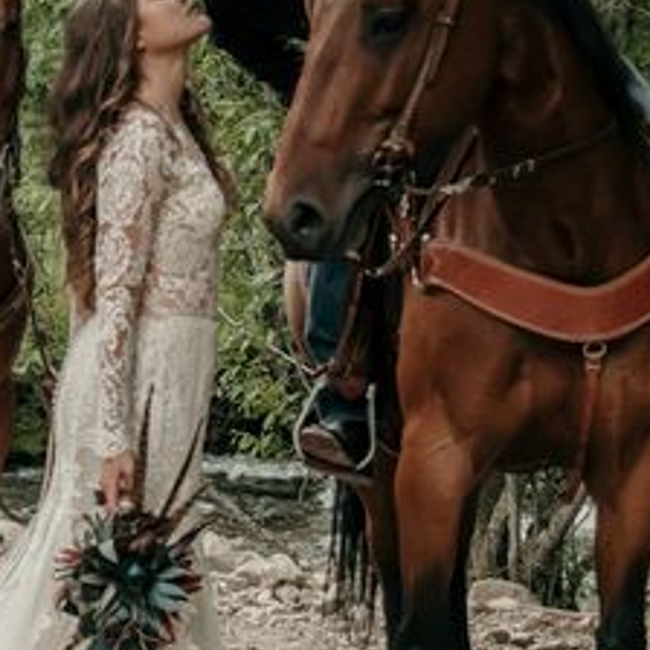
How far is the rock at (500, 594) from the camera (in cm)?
975.0
